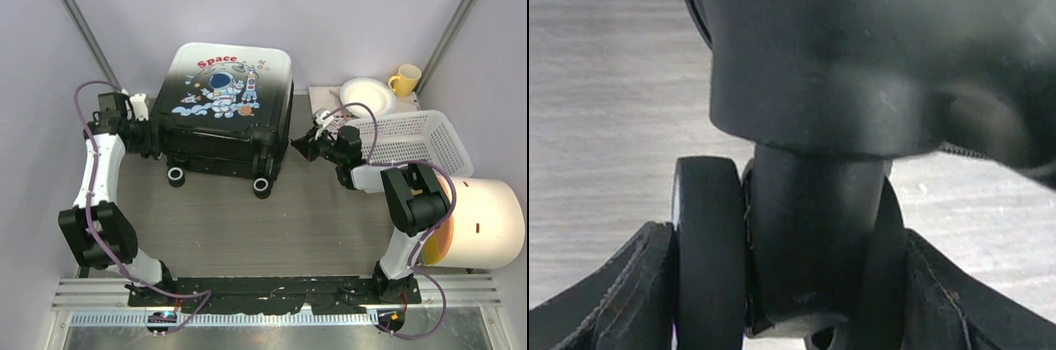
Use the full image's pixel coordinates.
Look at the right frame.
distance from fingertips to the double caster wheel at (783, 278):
3 centimeters
